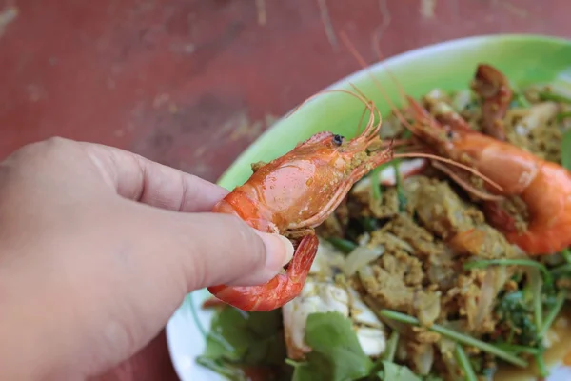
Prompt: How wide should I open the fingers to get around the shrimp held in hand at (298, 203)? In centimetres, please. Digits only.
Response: 3.0

